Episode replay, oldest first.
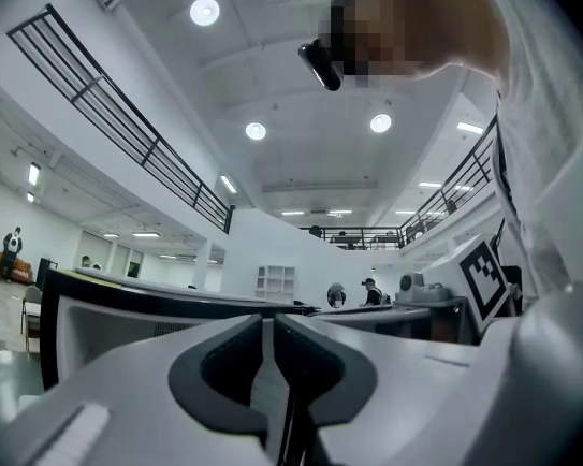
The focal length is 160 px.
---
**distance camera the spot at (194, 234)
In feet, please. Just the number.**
13.0

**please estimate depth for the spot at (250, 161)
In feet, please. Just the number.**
19.9

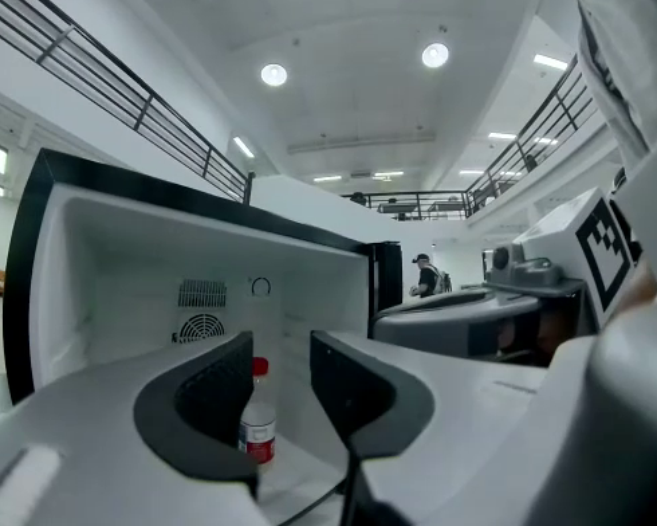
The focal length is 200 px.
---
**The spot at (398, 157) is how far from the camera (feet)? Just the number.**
23.8

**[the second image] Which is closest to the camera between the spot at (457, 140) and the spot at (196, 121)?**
spot at (196, 121)

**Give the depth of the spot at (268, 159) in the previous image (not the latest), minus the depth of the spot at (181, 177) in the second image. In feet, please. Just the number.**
10.7

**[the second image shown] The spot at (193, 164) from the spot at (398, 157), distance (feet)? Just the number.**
23.6

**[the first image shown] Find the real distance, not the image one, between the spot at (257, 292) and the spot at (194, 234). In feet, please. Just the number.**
8.3

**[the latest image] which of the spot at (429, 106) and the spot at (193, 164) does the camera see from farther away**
spot at (429, 106)

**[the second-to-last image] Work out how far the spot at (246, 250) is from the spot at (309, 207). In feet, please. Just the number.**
15.7

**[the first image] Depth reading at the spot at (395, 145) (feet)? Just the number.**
16.3

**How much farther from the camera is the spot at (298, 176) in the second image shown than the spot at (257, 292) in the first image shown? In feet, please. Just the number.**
11.6

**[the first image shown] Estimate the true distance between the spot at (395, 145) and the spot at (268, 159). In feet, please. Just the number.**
15.5

